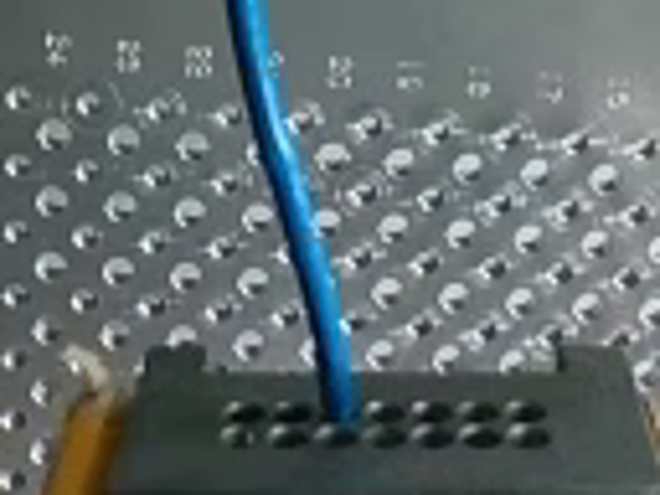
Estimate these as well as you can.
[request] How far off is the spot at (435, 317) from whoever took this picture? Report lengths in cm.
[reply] 46.2 centimeters.
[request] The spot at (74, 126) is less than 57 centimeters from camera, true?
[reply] yes
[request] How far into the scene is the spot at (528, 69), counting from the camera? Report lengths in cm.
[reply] About 43.8 centimeters from the camera.
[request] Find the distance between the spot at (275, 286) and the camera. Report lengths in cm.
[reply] 46.0 centimeters or so.
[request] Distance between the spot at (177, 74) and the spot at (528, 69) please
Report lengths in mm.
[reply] 100 millimeters or so.
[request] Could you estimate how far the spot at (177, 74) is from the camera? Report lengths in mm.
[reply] The spot at (177, 74) sits about 440 millimeters away.
